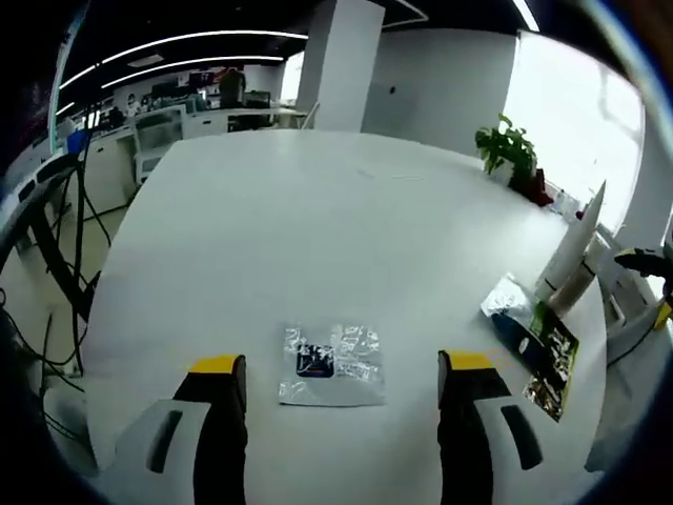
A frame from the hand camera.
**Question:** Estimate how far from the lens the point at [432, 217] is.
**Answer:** 12.9 in

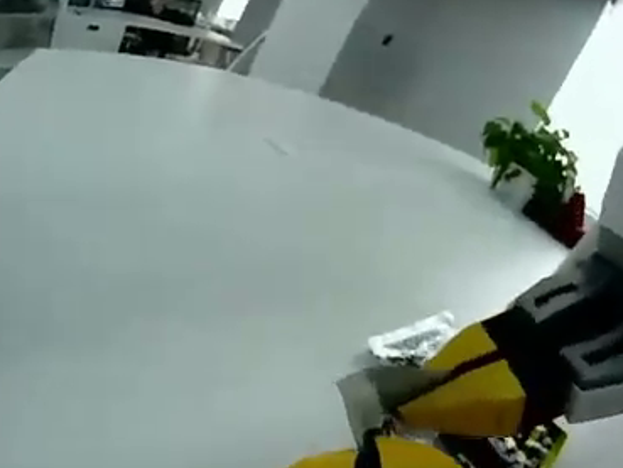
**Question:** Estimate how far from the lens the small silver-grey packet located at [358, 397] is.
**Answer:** 4.7 in

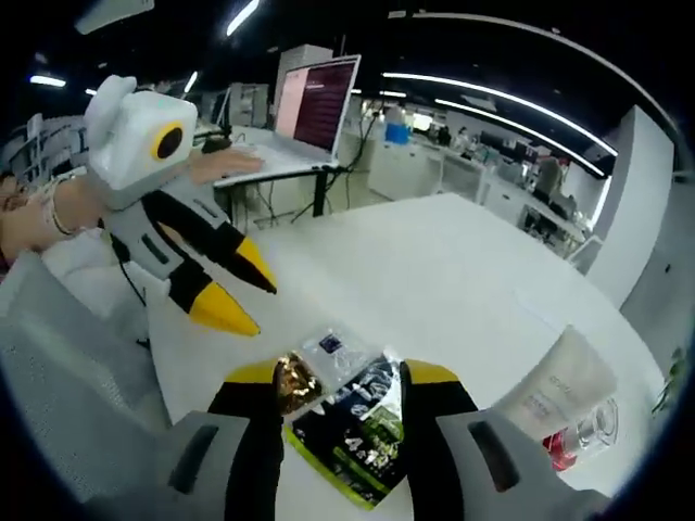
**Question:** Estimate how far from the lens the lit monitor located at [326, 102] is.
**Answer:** 16.4 in

